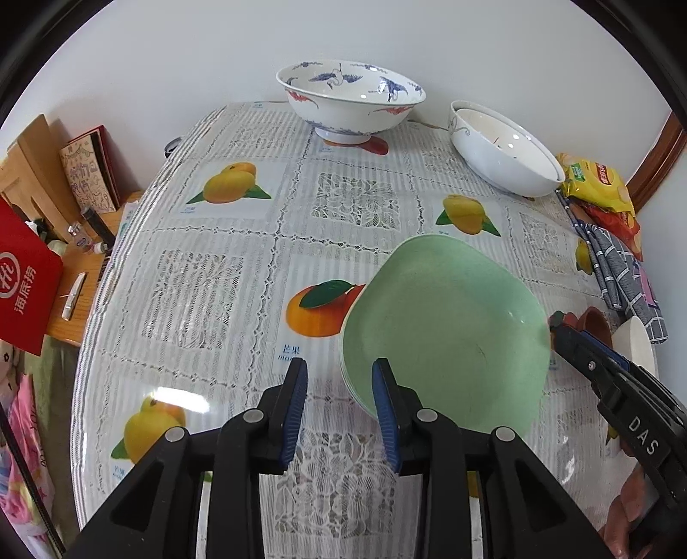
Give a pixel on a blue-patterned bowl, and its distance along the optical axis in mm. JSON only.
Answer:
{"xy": [350, 101], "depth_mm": 198}

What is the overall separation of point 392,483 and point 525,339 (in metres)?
0.143

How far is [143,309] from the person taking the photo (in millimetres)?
172

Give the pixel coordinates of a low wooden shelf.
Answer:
[63,324]

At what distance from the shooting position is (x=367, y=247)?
0.714ft

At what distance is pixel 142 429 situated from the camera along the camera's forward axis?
0.436 ft

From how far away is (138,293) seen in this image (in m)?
0.176

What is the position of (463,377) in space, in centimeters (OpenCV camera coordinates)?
(8.8, 5.5, 16.6)

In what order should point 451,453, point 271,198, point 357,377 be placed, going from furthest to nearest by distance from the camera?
point 271,198
point 357,377
point 451,453

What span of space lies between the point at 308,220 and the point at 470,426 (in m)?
0.208

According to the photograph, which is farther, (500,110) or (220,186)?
(500,110)

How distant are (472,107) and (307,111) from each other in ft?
0.921

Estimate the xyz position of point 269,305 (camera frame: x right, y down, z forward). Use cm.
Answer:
(-5.0, 0.4, 18.7)

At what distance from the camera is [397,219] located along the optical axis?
234 mm

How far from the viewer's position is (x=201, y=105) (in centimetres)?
32.5

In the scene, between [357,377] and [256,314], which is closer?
[357,377]

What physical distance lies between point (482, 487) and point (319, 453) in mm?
115

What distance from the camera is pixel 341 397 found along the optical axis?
0.165 m

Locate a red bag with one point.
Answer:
(24, 280)

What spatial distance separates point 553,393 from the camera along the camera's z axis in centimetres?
17.8
